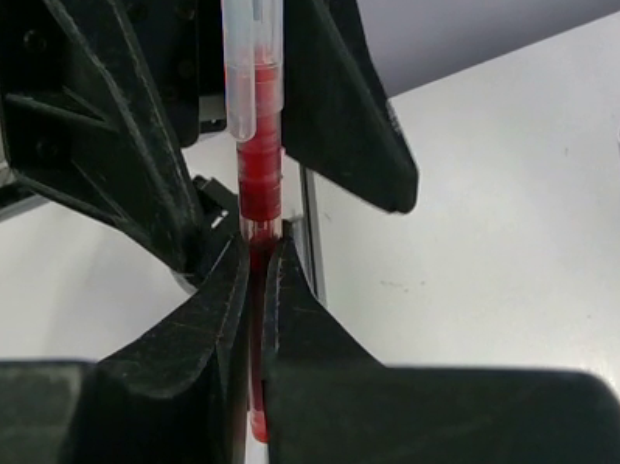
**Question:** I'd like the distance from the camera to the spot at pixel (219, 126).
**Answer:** 21.2 cm

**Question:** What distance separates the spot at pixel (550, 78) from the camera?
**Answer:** 63.0 cm

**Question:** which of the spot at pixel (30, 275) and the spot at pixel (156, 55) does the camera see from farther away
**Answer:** the spot at pixel (30, 275)

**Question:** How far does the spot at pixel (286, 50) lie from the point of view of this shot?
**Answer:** 18.2 cm

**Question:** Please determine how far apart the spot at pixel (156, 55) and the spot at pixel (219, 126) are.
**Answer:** 3.8 cm

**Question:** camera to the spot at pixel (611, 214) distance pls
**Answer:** 50.3 cm

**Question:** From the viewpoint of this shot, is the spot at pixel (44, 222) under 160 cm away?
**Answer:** yes

